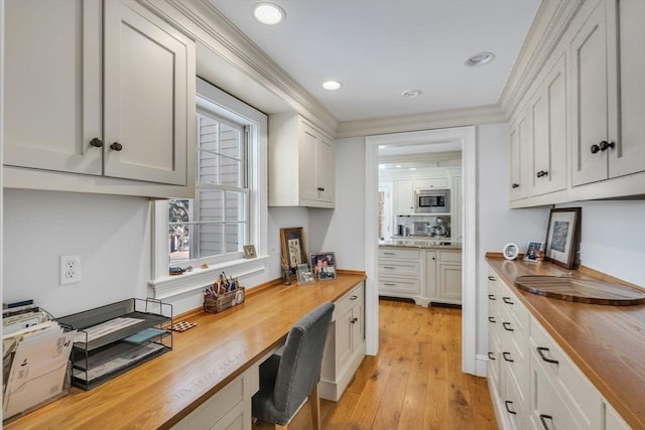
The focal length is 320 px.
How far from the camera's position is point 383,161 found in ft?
18.3

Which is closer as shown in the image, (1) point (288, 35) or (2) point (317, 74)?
(1) point (288, 35)

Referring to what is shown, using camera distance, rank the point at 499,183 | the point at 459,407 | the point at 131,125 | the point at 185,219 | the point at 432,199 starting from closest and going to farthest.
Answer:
1. the point at 131,125
2. the point at 185,219
3. the point at 459,407
4. the point at 499,183
5. the point at 432,199

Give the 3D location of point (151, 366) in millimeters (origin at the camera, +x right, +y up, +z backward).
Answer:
(-627, -555, -1185)

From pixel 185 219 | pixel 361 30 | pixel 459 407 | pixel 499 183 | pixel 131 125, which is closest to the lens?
pixel 131 125

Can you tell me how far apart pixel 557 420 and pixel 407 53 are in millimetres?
1828

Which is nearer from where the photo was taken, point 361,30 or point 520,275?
point 361,30

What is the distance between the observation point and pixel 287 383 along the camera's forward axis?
1.50 m

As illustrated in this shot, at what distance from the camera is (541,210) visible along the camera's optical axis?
8.69ft

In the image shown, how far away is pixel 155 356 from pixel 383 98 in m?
2.27

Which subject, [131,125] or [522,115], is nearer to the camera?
[131,125]

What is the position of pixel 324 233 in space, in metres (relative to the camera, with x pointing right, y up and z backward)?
(0.02, -0.18, -3.27)

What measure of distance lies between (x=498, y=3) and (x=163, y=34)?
1436mm

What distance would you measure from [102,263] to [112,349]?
352 mm

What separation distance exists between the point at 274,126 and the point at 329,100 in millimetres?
487

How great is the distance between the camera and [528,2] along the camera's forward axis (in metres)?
1.42

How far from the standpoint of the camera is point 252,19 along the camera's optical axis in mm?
1533

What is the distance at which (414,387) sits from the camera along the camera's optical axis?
8.55ft

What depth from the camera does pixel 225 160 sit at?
2.28 meters

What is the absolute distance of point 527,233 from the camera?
8.82 feet

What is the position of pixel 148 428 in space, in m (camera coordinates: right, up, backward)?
(-0.46, -0.57, -0.85)

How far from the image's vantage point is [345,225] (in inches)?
126

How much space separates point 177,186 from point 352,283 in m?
1.79
